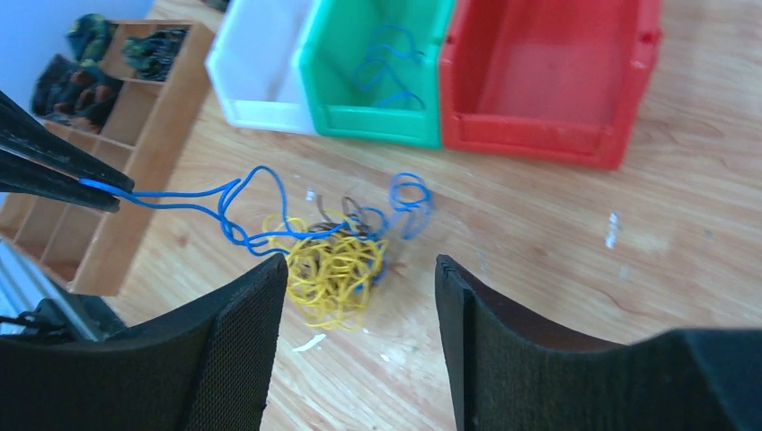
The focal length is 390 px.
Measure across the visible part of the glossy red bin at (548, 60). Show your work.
True size ≈ 11.9 cm
Edges: (439, 84), (646, 84)
Size in the image = 646 - 439 = 207 px
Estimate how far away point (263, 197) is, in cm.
40.1
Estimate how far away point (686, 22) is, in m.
0.272
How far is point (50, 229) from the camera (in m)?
0.526
